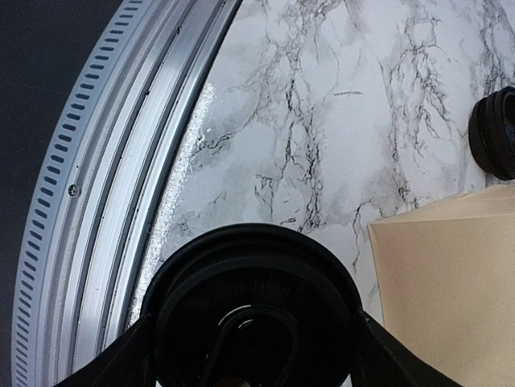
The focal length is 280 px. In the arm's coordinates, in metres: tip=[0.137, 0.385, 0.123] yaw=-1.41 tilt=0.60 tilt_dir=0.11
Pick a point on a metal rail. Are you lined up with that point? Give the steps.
Metal rail: pixel (121, 202)
Going straight down, the gripper lands at: (253, 332)
Gap right in the picture ≈ -0.103 m
Gap up in the picture ≈ 0.060 m
Picture right, in the arm's axes = (cos(yaw), sin(yaw)) = (cos(-1.41), sin(-1.41)) = (0.160, -0.987)
Picture up, in the arm's axes = (-sin(yaw), cos(yaw)) = (0.987, 0.160)
Move = gap right × picture right + gap up × picture up = -0.103 × (0.160, -0.987) + 0.060 × (0.987, 0.160) = (0.043, 0.111) m
Target = tip + move = (0.137, 0.385) + (0.043, 0.111) = (0.180, 0.496) m
Distance to move = √(0.043² + 0.111²) = 0.119 m
Lined up (within 0.02 m)? 0.119 ≥ 0.02, so no
